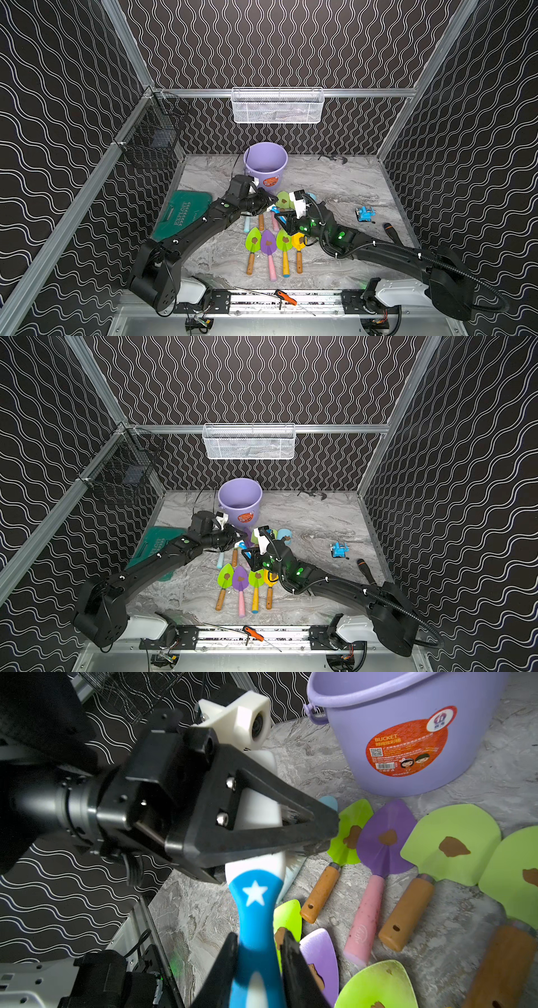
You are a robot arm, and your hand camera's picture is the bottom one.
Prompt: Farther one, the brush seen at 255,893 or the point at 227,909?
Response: The point at 227,909.

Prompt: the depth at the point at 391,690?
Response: Roughly 16.0 centimeters.

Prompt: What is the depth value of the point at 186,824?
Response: Roughly 9.0 centimeters.

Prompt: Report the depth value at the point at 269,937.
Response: Roughly 8.2 centimeters.

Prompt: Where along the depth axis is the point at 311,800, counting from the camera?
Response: Roughly 10.6 centimeters.

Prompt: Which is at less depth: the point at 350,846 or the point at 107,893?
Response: The point at 350,846.

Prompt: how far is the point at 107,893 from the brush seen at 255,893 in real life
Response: Roughly 63.0 centimeters.

